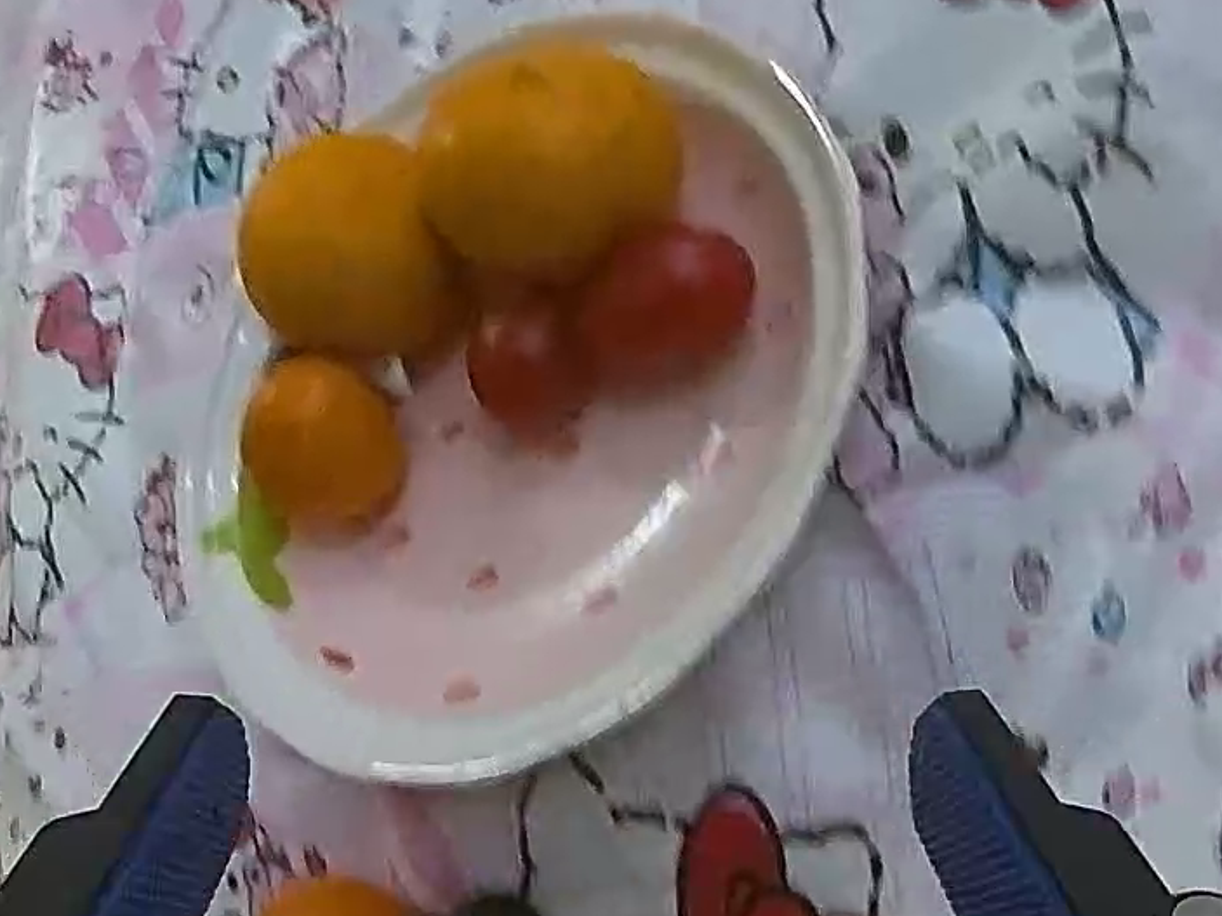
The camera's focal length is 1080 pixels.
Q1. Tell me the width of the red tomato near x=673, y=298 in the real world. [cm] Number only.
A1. 4

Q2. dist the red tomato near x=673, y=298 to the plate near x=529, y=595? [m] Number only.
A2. 0.08

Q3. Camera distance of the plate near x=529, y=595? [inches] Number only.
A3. 10

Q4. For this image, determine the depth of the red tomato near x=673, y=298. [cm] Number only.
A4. 22

